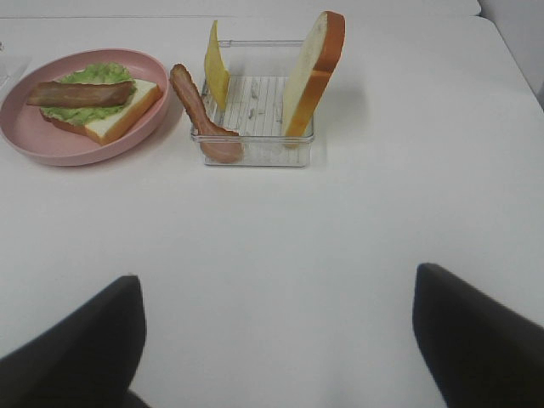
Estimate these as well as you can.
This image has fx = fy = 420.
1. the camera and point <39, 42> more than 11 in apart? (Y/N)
Y
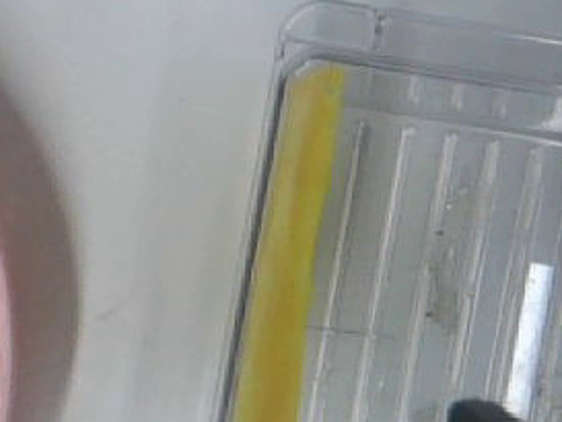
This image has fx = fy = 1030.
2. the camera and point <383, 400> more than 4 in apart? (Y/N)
Y
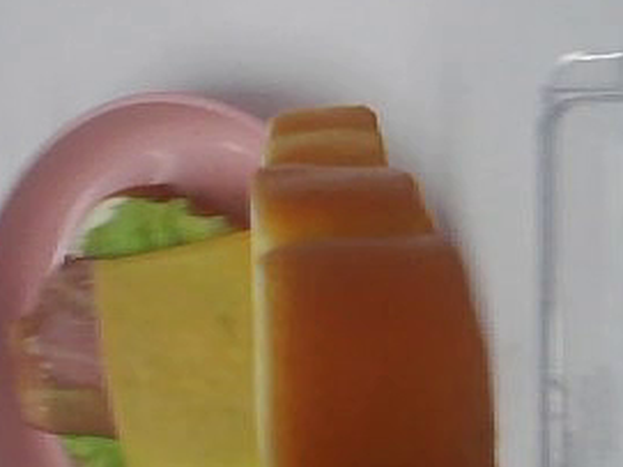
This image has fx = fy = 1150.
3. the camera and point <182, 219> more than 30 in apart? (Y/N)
N
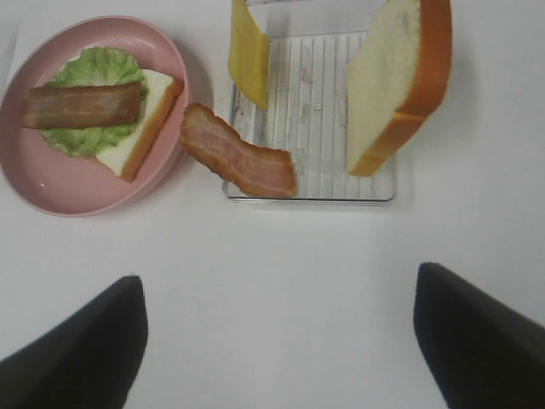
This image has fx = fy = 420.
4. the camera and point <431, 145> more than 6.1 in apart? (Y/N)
Y
